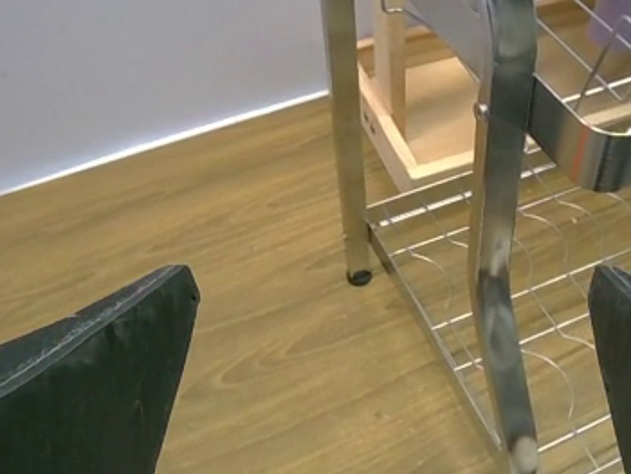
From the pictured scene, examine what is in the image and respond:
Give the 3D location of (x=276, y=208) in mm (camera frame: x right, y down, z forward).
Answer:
(-38, -30, 733)

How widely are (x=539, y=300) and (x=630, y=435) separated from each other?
1.734 ft

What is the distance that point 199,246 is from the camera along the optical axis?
2.335 feet

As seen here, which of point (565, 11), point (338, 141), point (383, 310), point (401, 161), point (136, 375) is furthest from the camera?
point (565, 11)

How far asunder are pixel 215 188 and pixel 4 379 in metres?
0.674

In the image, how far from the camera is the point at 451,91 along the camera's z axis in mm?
816

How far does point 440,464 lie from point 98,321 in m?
0.475

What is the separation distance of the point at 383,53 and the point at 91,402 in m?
0.619

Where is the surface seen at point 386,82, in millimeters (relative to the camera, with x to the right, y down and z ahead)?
(72, -157, 706)

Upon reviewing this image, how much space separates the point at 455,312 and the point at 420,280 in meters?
0.048

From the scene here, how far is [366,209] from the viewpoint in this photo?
23.34 inches

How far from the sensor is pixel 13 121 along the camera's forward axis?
0.748 m

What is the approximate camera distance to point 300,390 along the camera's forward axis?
0.599 metres

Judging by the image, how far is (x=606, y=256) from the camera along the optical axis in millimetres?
647

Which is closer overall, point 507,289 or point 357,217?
point 507,289

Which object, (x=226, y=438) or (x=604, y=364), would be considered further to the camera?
(x=226, y=438)

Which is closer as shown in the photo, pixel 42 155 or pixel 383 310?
pixel 383 310

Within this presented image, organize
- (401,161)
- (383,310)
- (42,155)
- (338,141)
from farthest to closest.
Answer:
(42,155) → (401,161) → (383,310) → (338,141)

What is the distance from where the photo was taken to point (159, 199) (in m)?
0.758

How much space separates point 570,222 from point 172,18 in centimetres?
44.9

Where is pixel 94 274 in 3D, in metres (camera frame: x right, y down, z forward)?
(-0.205, 0.034, 0.703)

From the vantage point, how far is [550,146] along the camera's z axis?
26.6cm

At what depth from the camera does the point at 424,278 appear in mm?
657
